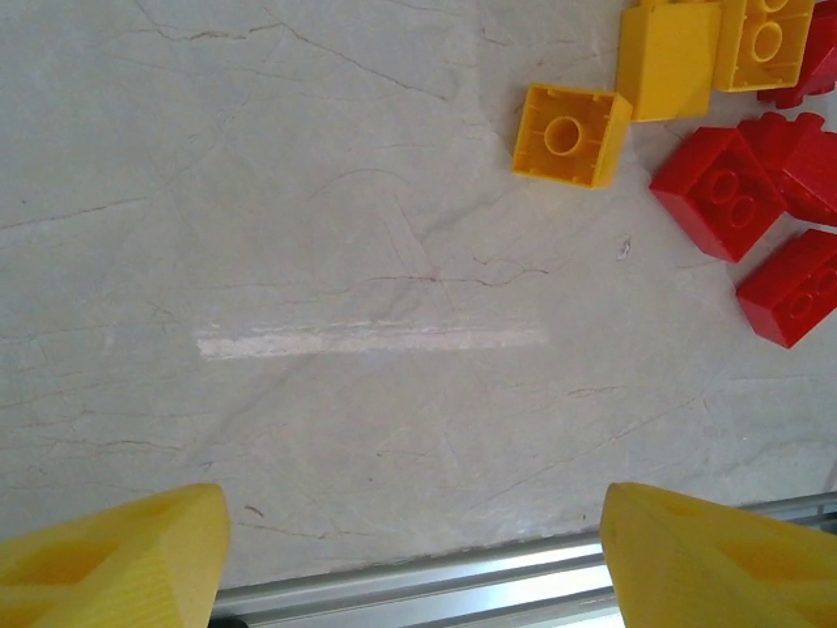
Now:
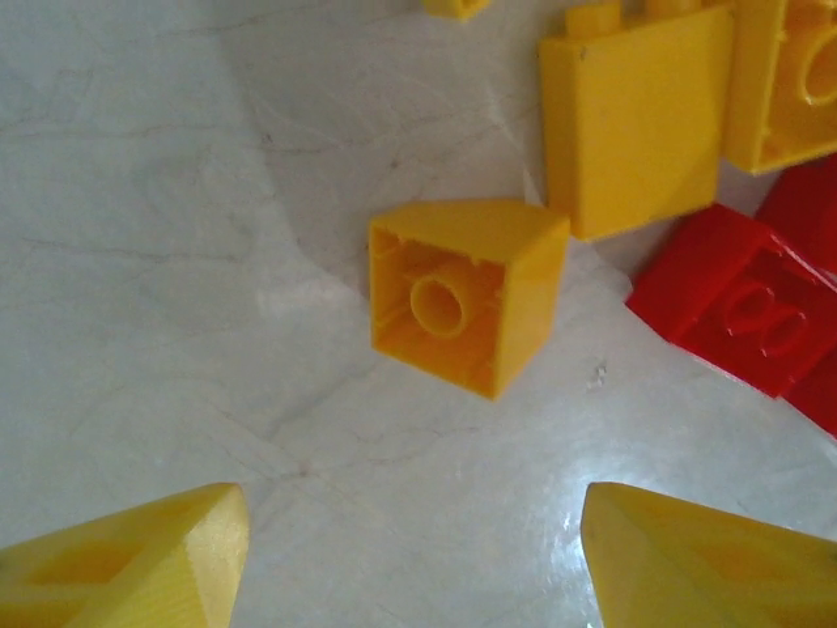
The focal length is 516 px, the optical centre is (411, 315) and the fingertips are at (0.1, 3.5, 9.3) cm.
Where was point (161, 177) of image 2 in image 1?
[424, 37]
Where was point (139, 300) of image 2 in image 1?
[384, 112]
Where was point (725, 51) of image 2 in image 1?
[717, 25]
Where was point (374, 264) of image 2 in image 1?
[526, 112]
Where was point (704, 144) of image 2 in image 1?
[704, 76]
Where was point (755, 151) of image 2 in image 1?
[730, 78]
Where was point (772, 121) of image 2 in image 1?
[739, 63]
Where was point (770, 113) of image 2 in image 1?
[738, 58]
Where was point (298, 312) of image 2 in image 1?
[466, 146]
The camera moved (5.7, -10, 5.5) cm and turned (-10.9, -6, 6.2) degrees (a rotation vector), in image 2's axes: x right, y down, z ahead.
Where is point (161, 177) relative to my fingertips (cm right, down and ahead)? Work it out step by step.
Match in image 1: (424, 37)
Lens distortion: small
With the camera's turn undone = (424, 37) rotated by (10.9, 6, -6.2) degrees = (444, -111)
Disparity in y = -111 − 177 = -288 px
Pixels from centre = -111 − 315 = -426 px
Depth = (focal length × move down − pixels from centre × move ahead) ÷ disparity = (516 × (-10) − (-426) × 5.5) ÷ (-288) = (-5160 − (-2343)) ÷ (-288) = -2817 ÷ (-288) = 9.8 cm
Right of the camera = (x − centre x) × depth ÷ focal length = (161 − 411) × 9.8 ÷ 516 = -4.7 cm
Down from the camera = (y − centre y) × depth ÷ focal length = (177 − 315) × 9.8 ÷ 516 = -2.6 cm
Offset = (right, down, depth) − fingertips = (-4.7, -2.6, 9.8) − (0.1, 3.5, 9.3) = (-4.8, -6.1, 0.5) cm
Would the fingertips close on that exact spot? no
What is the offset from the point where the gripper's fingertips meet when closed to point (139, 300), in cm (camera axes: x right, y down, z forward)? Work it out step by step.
Match in image 1: (384, 112)
Lens distortion: small
With the camera's turn undone = (384, 112) rotated by (10.9, 6, -6.2) degrees = (409, -10)
Disparity in y = -10 − 300 = -310 px
Pixels from centre = -10 − 315 = -325 px
Depth = (focal length × move down − pixels from centre × move ahead) ÷ disparity = (516 × (-10) − (-325) × 5.5) ÷ (-310) = (-5160 − (-1787.5)) ÷ (-310) = -3372.5 ÷ (-310) = 10.9 cm
Right of the camera = (x − centre x) × depth ÷ focal length = (139 − 411) × 10.9 ÷ 516 = -5.7 cm
Down from the camera = (y − centre y) × depth ÷ focal length = (300 − 315) × 10.9 ÷ 516 = -0.3 cm
Offset = (right, down, depth) − fingertips = (-5.7, -0.3, 10.9) − (0.1, 3.5, 9.3) = (-5.8, -3.8, 1.6) cm
Would the fingertips close on that exact spot? no
